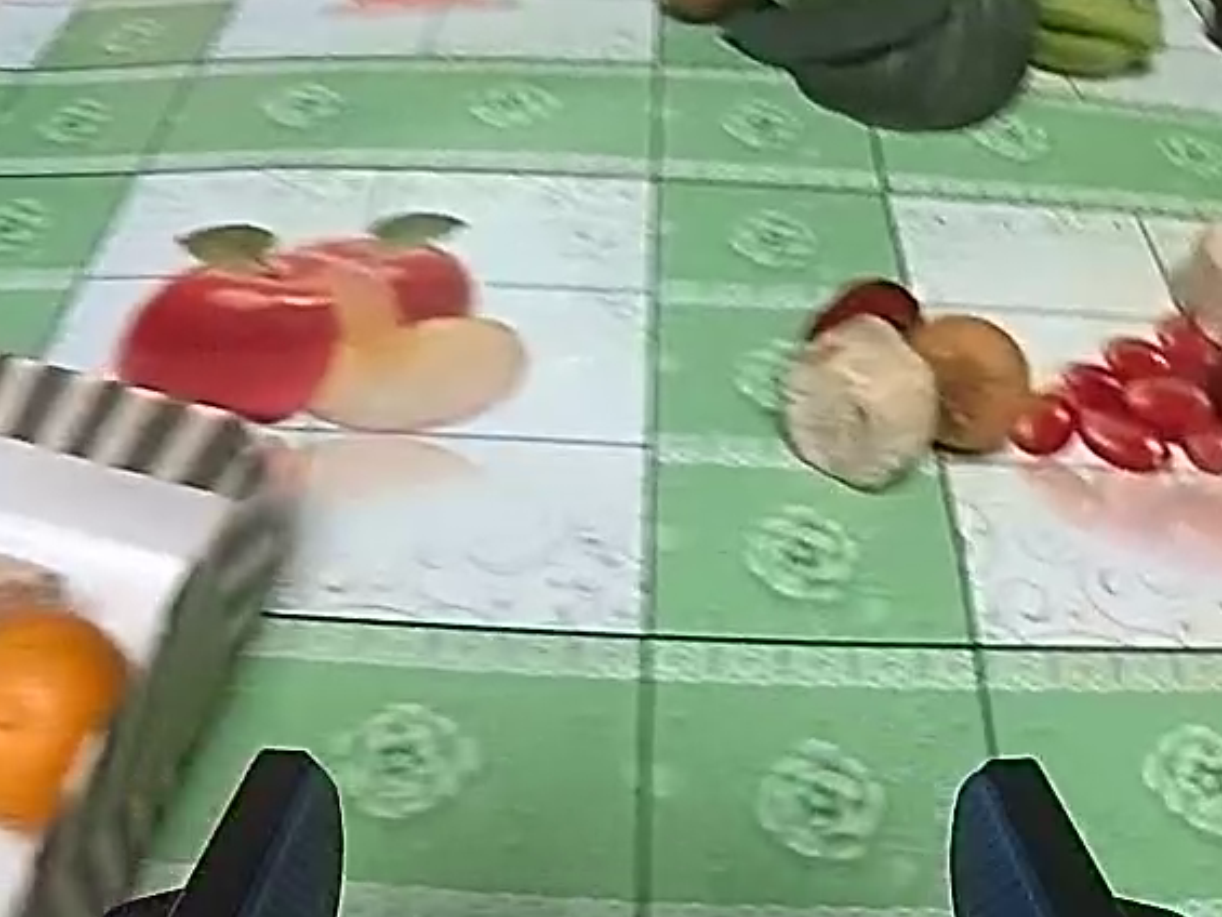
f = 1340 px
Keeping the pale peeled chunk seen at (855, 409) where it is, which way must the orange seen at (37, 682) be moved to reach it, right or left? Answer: Right.
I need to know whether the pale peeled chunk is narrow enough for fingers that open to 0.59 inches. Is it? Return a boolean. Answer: False
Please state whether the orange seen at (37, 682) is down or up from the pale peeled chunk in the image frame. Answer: Down.
